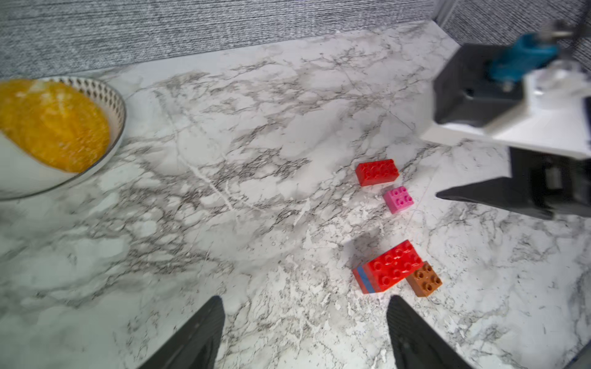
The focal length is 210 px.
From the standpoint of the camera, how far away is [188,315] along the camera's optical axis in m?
0.24

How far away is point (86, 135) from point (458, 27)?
2.985 feet

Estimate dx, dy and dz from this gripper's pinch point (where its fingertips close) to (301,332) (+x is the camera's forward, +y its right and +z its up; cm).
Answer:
(14.7, 0.0, -10.8)

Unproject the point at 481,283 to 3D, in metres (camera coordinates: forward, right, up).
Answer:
(0.290, 0.252, -0.126)

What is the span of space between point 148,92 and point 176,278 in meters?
0.31

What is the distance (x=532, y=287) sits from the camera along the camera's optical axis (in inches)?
11.65

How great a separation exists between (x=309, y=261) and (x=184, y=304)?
155mm

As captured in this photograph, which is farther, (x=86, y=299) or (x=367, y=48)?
(x=367, y=48)

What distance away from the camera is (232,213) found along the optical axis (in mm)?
292

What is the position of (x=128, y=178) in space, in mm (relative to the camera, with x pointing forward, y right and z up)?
(298, -250, 13)

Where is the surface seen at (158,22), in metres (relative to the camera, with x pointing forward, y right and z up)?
(0.389, -0.271, 0.292)

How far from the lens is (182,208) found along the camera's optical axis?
0.29 metres

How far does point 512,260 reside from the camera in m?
0.31

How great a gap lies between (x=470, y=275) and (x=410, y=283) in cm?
9.6

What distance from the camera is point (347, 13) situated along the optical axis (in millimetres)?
508

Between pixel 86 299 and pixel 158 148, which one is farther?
pixel 158 148

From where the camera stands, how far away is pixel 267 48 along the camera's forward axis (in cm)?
45.1

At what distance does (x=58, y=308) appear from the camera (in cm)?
22.7

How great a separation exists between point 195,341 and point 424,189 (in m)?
0.37

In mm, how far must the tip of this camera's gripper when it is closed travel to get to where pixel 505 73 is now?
140

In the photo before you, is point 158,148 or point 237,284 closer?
point 237,284

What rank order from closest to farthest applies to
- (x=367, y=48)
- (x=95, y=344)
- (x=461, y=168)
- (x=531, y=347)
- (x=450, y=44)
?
(x=95, y=344) < (x=531, y=347) < (x=461, y=168) < (x=367, y=48) < (x=450, y=44)

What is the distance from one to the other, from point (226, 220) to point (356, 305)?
200 millimetres

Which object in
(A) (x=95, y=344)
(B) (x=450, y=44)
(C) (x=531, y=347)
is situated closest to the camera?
(A) (x=95, y=344)

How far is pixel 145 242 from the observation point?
0.26 meters

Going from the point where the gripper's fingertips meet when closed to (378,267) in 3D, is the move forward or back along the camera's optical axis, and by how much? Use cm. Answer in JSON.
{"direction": "forward", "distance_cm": 13.3}

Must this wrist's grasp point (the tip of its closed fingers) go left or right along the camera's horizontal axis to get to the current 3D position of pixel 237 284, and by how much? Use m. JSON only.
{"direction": "left", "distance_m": 0.079}
